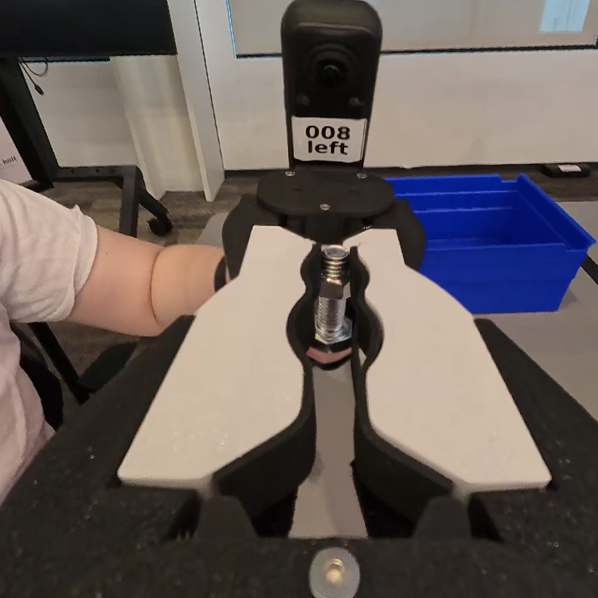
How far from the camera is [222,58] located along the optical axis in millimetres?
2621

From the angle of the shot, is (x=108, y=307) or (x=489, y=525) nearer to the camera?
(x=489, y=525)

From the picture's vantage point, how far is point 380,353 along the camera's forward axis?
0.085 meters

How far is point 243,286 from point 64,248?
361 millimetres

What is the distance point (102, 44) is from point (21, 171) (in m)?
0.959

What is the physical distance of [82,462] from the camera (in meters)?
0.069

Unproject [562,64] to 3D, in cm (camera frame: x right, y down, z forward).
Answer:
(166.5, -147.8, 245.1)

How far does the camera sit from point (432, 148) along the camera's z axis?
280.9 cm

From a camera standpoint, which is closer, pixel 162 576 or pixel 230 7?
pixel 162 576

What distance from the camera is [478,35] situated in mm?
2475

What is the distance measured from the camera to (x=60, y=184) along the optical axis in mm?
3187

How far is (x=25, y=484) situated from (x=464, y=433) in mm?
66

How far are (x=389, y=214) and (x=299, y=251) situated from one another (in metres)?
0.109

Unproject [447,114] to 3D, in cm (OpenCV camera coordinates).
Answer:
(99.5, -123.2, 267.6)

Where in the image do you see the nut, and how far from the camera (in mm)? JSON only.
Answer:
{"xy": [331, 288], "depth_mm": 135}

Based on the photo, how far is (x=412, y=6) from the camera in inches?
95.57

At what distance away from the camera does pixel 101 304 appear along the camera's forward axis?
1.435 feet

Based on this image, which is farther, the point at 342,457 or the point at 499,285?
the point at 499,285
